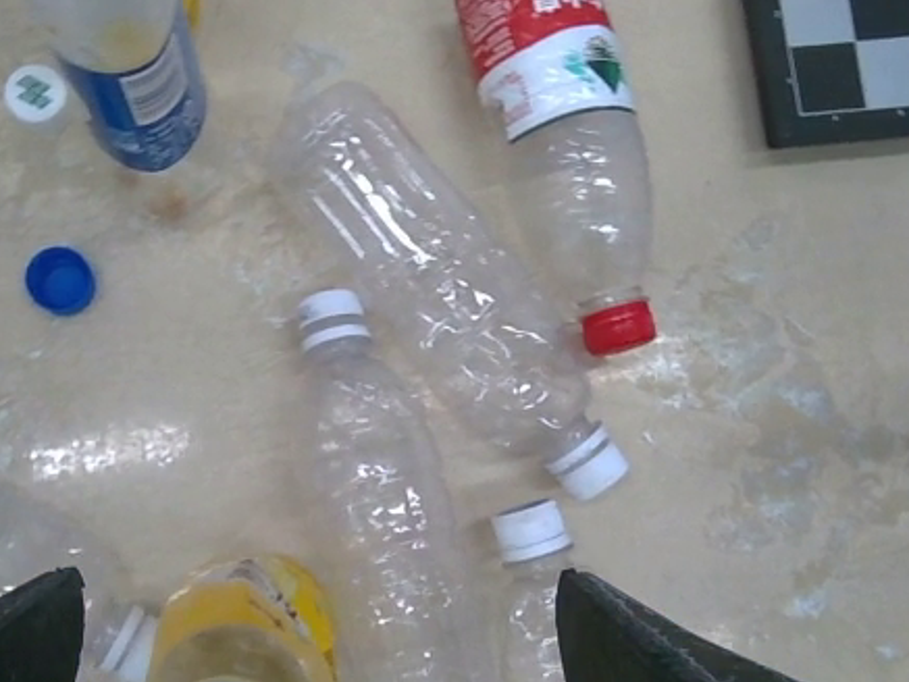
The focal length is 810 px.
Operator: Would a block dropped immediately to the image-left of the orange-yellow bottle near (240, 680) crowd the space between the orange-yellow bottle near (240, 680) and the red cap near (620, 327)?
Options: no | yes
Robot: no
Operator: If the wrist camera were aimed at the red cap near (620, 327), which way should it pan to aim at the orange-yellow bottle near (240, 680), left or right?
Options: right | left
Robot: left
